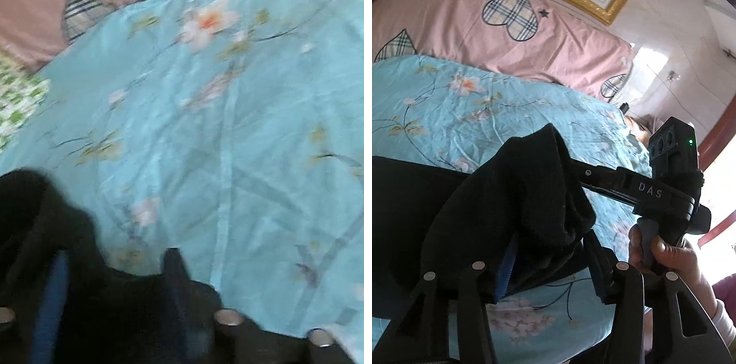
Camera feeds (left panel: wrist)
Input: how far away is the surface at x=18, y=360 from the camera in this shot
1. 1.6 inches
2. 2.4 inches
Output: 2
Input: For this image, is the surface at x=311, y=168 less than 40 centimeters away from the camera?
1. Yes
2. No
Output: 1
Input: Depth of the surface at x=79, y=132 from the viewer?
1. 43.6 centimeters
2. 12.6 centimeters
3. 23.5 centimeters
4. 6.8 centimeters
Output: 1
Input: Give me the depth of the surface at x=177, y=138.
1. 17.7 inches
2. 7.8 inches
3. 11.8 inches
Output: 3
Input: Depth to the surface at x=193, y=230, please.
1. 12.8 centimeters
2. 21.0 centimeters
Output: 2
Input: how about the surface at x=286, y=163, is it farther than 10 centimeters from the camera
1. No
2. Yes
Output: 2
